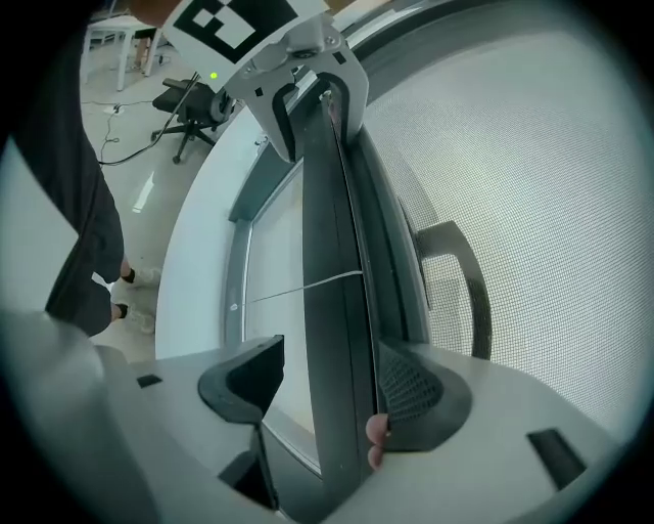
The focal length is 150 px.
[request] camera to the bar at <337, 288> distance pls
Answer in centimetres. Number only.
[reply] 13.9
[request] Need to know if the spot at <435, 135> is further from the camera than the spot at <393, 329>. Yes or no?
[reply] yes
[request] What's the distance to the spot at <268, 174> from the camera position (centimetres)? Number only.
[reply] 49.1
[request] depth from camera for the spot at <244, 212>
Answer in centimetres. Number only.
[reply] 66.2
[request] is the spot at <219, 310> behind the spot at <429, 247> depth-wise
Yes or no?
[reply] yes
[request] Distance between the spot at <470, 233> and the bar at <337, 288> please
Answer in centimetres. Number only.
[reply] 14.3
